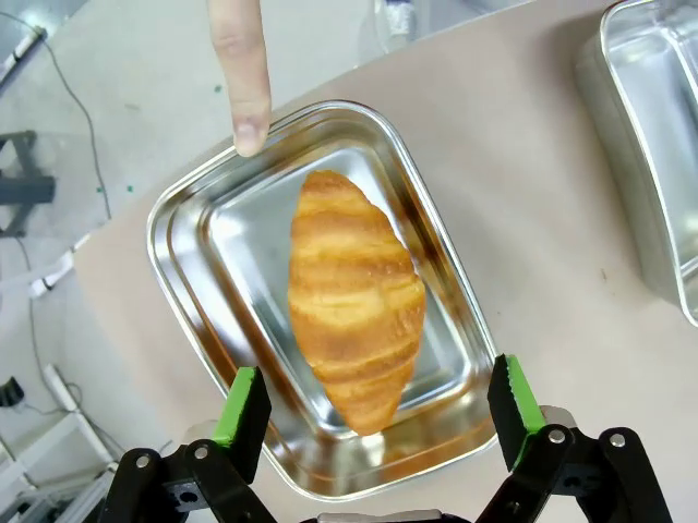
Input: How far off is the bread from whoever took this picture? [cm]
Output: 17.9
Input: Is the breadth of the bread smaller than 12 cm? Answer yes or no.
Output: Yes
